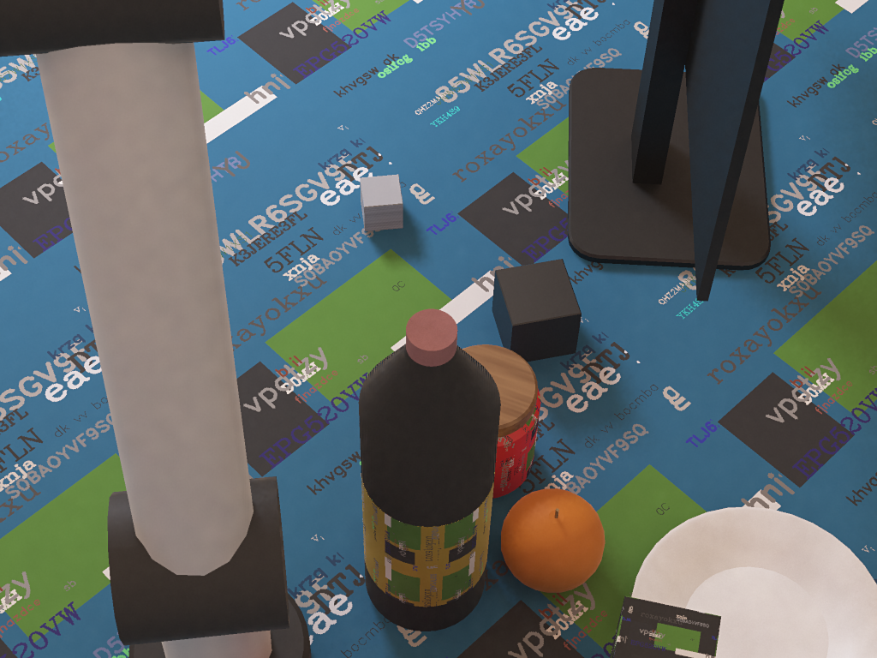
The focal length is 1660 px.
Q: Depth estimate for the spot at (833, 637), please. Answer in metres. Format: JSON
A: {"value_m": 1.19}
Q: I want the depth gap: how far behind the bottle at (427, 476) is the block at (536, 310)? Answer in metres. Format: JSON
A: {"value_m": 0.28}
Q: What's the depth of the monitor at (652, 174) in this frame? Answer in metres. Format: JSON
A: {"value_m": 1.42}
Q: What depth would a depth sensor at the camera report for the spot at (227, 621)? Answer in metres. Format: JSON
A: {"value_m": 1.01}
